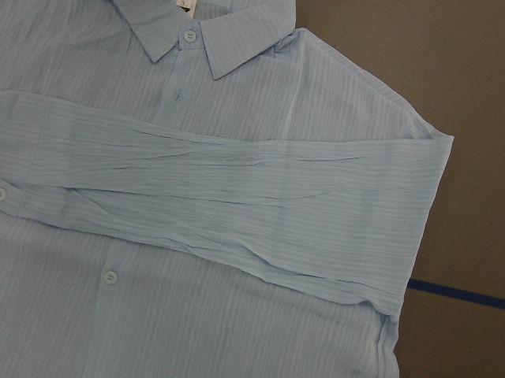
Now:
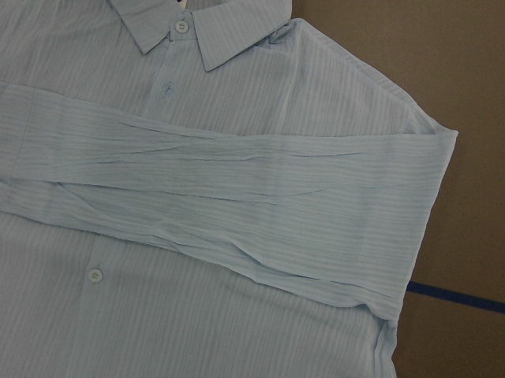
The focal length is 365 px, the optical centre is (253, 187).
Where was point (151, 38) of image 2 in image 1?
[161, 47]
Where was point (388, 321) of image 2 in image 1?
[390, 316]
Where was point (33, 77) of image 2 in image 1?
[46, 85]
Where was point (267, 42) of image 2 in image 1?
[273, 51]
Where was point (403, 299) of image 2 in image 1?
[404, 296]
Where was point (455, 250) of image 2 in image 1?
[452, 248]
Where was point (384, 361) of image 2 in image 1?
[387, 354]
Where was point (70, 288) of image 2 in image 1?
[87, 290]
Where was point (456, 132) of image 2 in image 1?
[452, 137]
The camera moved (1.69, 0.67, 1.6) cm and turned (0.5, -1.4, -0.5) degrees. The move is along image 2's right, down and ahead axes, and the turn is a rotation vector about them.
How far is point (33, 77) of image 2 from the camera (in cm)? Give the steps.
In image 1: (46, 85)
Lens distortion: small
With the camera's turn undone = (46, 85) rotated by (-0.5, 1.4, 0.5) degrees = (59, 88)
Shift in x = 59 - 33 = 26 px
Pixels from centre = 59 - 253 = -194 px
Depth = (focal length * move right - pixels from centre * move ahead) / shift = (365 * 1.69 - (-194) * 1.6) / 26 = (616.85 - (-310.4)) / 26 = 927.25 / 26 = 35.7 cm
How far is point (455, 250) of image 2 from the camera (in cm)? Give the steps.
In image 1: (452, 248)
Lens distortion: small
With the camera's turn undone = (452, 248) rotated by (-0.5, 1.4, 0.5) degrees = (463, 254)
Shift in x = 463 - 455 = 8 px, too small to triangulate
Depth: about 35.1 cm
